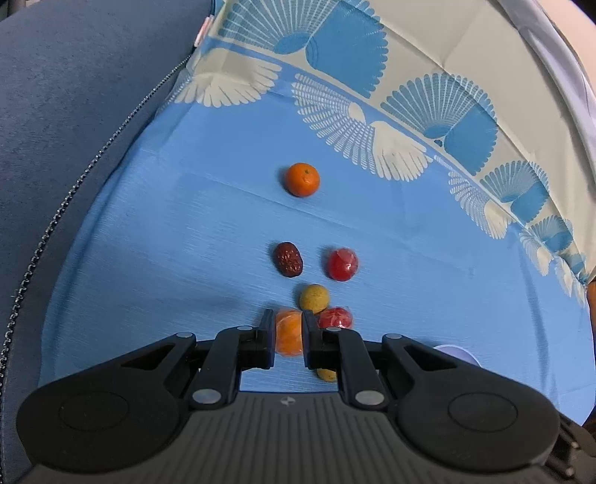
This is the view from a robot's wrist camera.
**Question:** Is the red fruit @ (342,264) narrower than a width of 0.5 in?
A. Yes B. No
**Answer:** B. No

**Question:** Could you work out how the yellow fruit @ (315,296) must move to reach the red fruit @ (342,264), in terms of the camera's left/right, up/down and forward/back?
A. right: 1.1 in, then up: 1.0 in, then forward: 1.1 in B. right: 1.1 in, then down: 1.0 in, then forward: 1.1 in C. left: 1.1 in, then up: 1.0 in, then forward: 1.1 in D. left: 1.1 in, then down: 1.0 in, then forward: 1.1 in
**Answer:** A. right: 1.1 in, then up: 1.0 in, then forward: 1.1 in

